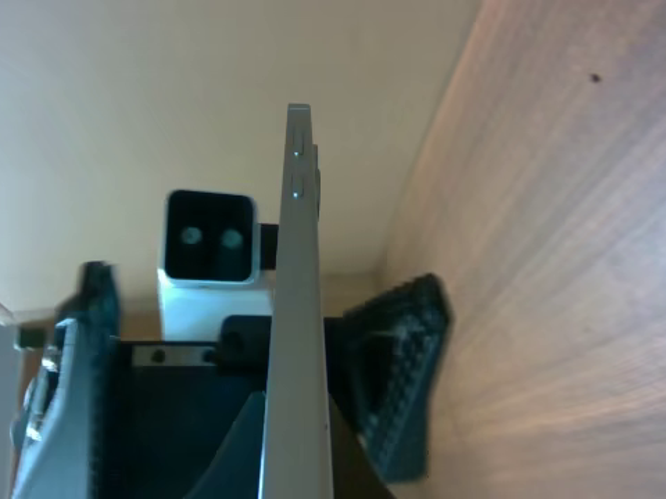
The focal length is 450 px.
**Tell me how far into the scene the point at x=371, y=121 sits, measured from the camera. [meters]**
Maybe 0.579 meters.

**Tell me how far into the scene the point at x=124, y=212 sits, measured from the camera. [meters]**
Maybe 0.647 meters.

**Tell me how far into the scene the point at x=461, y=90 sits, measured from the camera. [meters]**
Maybe 0.517 meters.

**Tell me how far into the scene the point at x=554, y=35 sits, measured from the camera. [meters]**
Maybe 0.360 meters.

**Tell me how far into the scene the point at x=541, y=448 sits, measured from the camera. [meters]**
Maybe 0.430 meters.

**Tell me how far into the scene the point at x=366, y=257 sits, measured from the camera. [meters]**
Maybe 0.916 meters.

